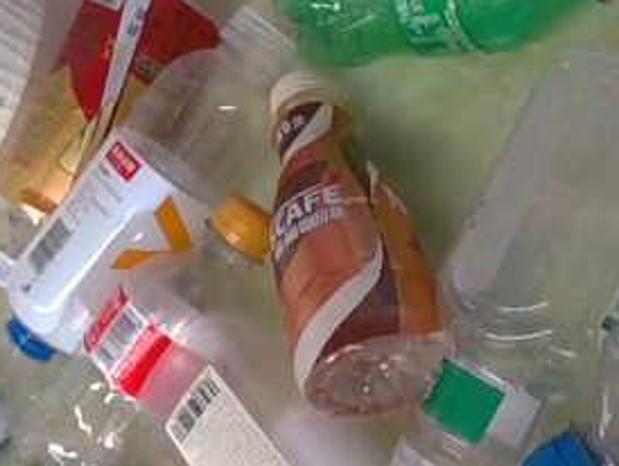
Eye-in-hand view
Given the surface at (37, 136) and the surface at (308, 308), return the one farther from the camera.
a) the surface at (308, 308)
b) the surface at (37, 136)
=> b
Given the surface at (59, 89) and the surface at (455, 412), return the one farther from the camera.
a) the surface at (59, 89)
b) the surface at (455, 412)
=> a
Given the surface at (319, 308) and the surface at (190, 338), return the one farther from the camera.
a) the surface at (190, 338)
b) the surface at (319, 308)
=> a
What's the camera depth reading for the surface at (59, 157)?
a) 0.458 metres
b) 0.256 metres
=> a
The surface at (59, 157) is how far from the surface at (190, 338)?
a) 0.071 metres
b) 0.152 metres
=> b
